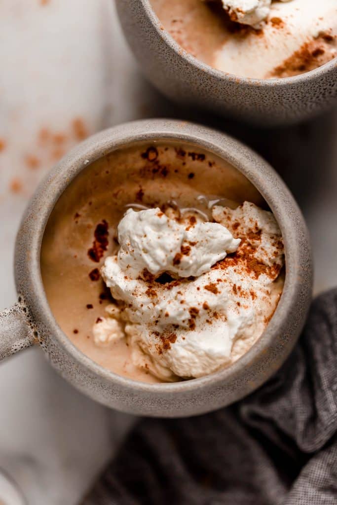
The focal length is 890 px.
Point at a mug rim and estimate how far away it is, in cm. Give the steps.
Location: (148, 135)
Endpoints: (19, 234), (306, 238)
Size in the image = sqrt((306 - 19)^2 + (238 - 234)^2) = 287 px
Real size: about 8.8 cm
Distance = focal length * real size / size in the image = 890 * 8.8 / 287 = 27.3 cm
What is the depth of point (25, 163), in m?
0.33
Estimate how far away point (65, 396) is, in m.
0.34
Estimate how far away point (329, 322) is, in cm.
31.8
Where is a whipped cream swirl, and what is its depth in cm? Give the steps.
Location: (192, 288)
Endpoints: (98, 344), (278, 229)
Size in the image = sqrt((278 - 98)^2 + (344 - 229)^2) = 214 px
Real size: about 6.7 cm
Distance = focal length * real size / size in the image = 890 * 6.7 / 214 = 27.9 cm
